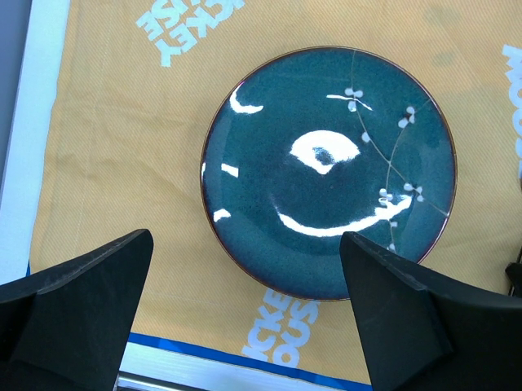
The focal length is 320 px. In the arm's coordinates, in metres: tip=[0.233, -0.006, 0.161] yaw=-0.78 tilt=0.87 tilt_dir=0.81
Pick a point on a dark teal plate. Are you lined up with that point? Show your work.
Dark teal plate: pixel (326, 171)
Where the gripper would land, going straight down: (254, 218)
Gap right in the image ~ 0.064 m
Gap up in the image ~ 0.042 m
Image right, in the arm's axes = (cos(yaw), sin(yaw)) = (cos(-0.78), sin(-0.78)) = (0.711, -0.703)
Image up, in the arm's axes = (-sin(yaw), cos(yaw)) = (0.703, 0.711)
Move = gap right * image right + gap up * image up = 0.064 * (0.711, -0.703) + 0.042 * (0.703, 0.711) = (0.075, -0.015) m
Goal = tip + move = (0.233, -0.006) + (0.075, -0.015) = (0.308, -0.021) m
Distance to move = sqrt(0.075**2 + (-0.015)**2) = 0.076 m
Lined up (within 0.02 m)? 0.076 >= 0.02, so no
